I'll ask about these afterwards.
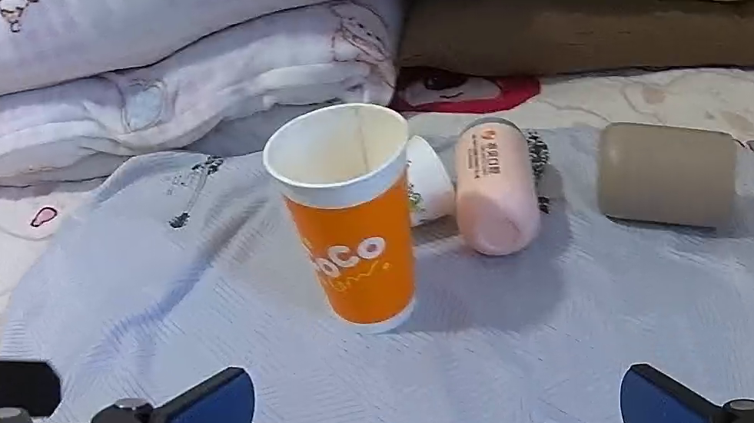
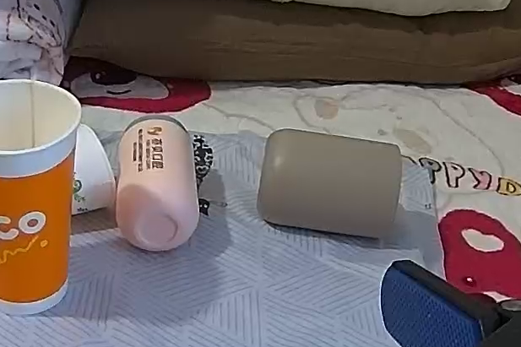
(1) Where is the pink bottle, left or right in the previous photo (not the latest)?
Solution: right
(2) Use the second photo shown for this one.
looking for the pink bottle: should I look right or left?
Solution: left
